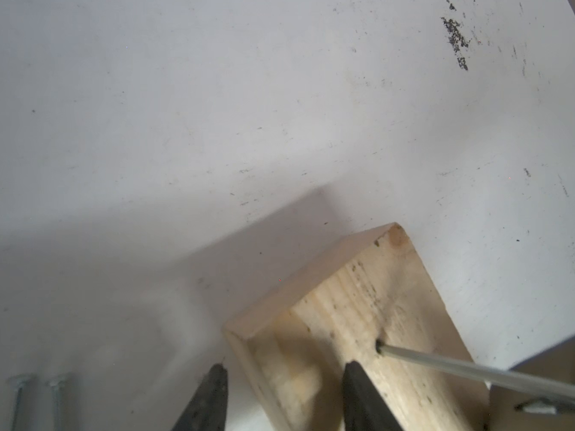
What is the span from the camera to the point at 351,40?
19.5 cm

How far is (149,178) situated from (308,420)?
4.12 inches

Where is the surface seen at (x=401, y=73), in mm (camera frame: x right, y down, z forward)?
(82, -97, 210)

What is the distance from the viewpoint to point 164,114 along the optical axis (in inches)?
5.19

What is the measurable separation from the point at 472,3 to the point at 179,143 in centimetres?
31.1

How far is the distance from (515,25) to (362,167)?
281 mm

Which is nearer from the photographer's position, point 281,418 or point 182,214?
point 281,418

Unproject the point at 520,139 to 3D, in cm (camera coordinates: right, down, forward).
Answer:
(20.5, -6.3, 25.7)

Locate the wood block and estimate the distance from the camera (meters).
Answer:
(385, 299), 0.112 meters

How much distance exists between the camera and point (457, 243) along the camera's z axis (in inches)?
7.66

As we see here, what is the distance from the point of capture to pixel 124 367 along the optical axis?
10.6 centimetres

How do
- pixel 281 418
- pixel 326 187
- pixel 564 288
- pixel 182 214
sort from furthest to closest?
pixel 564 288, pixel 326 187, pixel 182 214, pixel 281 418

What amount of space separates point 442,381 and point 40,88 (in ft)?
0.63

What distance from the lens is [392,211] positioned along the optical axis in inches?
6.96

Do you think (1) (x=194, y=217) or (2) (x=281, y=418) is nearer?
(2) (x=281, y=418)

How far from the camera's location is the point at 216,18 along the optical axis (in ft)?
0.51

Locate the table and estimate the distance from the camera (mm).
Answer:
(185, 94), 138 mm

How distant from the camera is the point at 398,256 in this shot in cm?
11.9

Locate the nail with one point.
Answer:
[487,374]

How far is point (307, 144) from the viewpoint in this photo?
161 millimetres
